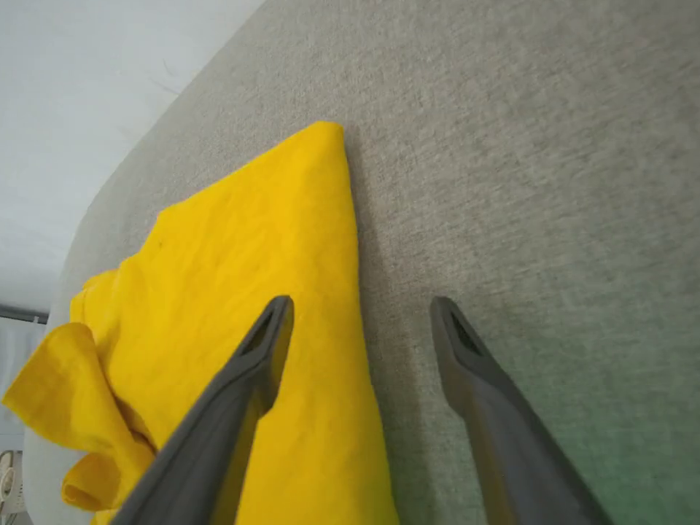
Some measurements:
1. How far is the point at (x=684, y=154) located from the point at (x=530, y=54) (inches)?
2.4
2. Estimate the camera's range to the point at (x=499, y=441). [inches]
2.5
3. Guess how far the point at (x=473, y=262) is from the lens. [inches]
4.5
